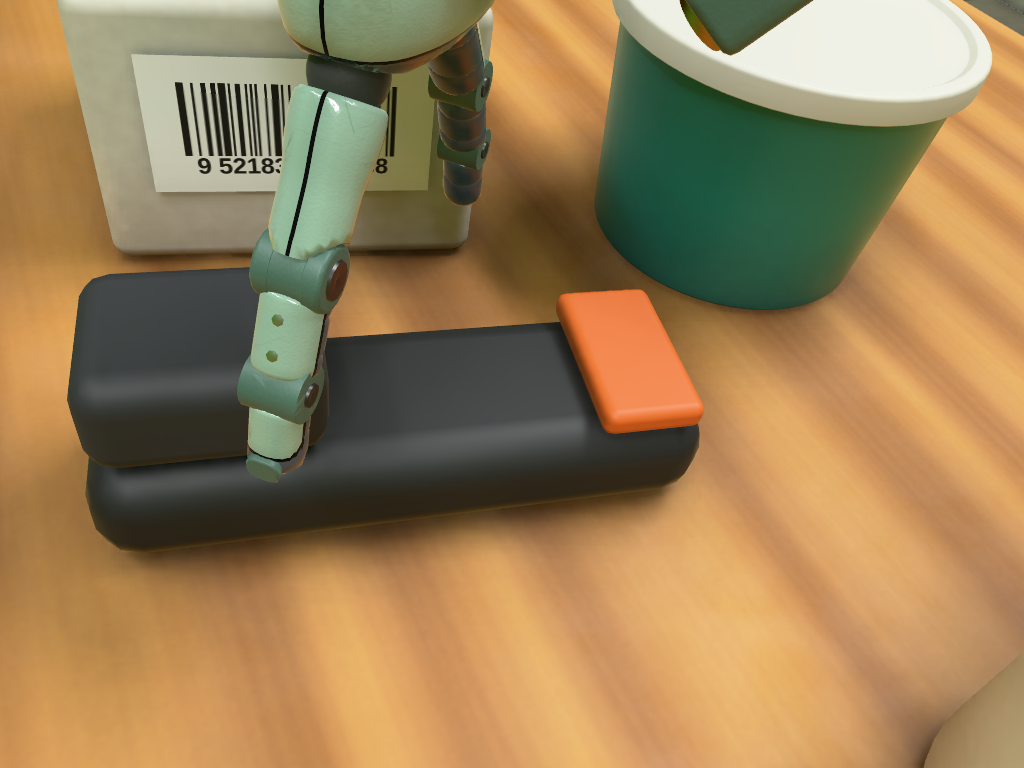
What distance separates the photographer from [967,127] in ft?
1.47

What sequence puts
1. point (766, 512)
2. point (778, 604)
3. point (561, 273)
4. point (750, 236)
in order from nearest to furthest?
point (778, 604) < point (766, 512) < point (750, 236) < point (561, 273)

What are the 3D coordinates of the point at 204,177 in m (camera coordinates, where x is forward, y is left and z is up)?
(0.276, 0.095, 0.064)

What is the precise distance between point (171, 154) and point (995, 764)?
26.1cm

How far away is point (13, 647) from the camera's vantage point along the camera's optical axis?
203 millimetres

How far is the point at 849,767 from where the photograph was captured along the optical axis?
20.9cm

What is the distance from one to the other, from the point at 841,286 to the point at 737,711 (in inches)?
7.29

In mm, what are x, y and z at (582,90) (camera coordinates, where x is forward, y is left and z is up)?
(420, -33, 139)

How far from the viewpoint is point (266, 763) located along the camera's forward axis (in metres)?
0.19

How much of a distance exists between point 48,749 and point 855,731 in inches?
7.23

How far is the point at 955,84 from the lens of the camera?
0.26 meters

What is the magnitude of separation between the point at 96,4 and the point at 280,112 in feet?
0.18

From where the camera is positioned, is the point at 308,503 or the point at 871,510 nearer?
the point at 308,503

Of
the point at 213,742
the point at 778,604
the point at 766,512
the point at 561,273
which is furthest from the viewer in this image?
the point at 561,273

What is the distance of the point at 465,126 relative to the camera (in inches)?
8.29

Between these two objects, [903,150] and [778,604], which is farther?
[903,150]

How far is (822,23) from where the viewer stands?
28.7 centimetres

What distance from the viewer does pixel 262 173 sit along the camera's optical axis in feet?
0.92

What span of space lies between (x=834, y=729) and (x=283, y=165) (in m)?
0.18

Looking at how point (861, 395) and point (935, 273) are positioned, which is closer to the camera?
point (861, 395)

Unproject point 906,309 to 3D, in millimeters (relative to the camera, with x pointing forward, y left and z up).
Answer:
(336, -149, 28)

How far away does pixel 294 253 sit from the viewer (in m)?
0.14
